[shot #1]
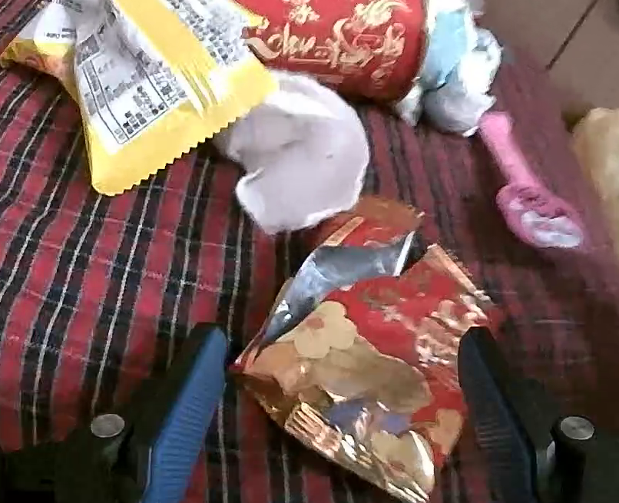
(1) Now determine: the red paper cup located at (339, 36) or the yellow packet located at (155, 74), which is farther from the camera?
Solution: red paper cup
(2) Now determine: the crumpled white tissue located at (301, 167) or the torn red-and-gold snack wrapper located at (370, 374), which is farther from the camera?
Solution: crumpled white tissue
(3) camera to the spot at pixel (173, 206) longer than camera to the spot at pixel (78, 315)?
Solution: Yep
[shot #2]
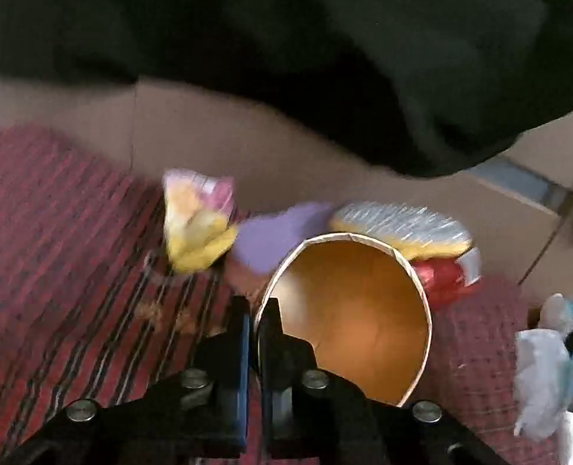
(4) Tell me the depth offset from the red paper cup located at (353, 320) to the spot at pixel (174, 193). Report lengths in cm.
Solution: 12.2
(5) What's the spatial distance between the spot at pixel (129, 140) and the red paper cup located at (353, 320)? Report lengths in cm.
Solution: 28.0
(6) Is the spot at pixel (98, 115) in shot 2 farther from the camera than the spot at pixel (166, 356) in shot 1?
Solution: Yep
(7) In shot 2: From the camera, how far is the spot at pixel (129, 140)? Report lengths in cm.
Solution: 31.6
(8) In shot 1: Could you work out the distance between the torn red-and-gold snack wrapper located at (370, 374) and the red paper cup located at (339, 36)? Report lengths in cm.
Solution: 12.5
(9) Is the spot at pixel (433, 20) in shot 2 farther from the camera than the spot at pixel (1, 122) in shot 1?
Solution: Yep
